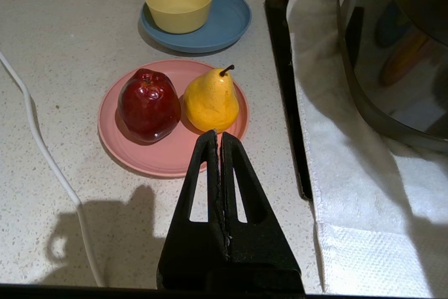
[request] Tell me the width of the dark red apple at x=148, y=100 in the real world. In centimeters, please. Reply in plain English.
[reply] To fit around the dark red apple at x=148, y=100, the fingers should spread 6.6 centimeters.
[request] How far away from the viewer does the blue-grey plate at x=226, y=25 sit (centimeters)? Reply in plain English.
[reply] From where the picture was taken, the blue-grey plate at x=226, y=25 is about 47.7 centimeters away.
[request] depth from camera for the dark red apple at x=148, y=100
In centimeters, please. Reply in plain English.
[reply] In camera coordinates, the dark red apple at x=148, y=100 has a depth of 27.8 centimeters.
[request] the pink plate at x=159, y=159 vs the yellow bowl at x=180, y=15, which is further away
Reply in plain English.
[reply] Of the pink plate at x=159, y=159 and the yellow bowl at x=180, y=15, the one farther from the camera is the yellow bowl.
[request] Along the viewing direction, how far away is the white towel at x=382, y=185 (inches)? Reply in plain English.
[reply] In camera coordinates, the white towel at x=382, y=185 has a depth of 12.3 inches.
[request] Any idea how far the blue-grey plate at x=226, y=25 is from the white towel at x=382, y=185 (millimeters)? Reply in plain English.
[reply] The blue-grey plate at x=226, y=25 and the white towel at x=382, y=185 are 350 millimeters apart.
